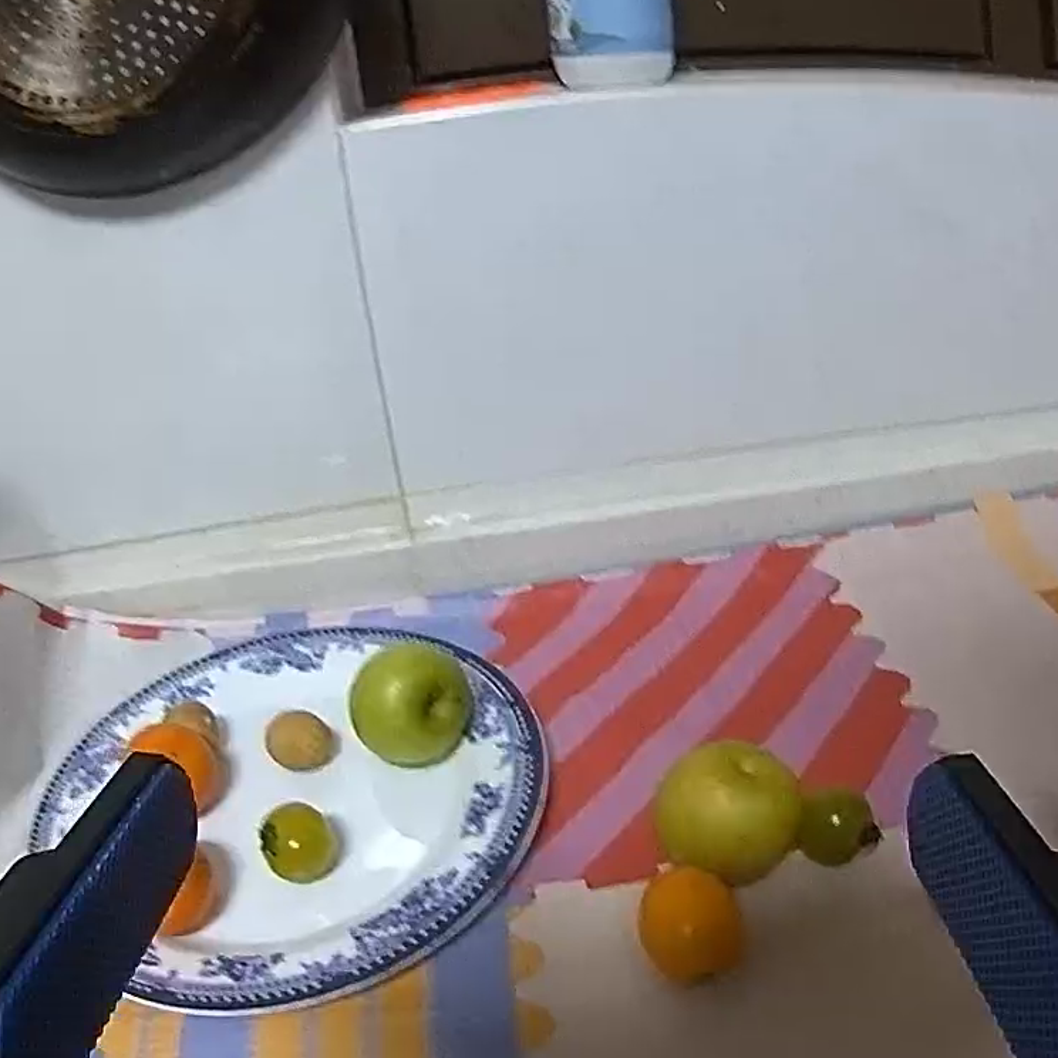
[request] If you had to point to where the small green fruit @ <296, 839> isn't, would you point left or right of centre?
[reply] Right
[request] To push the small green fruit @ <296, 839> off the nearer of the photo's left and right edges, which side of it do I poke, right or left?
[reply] Right
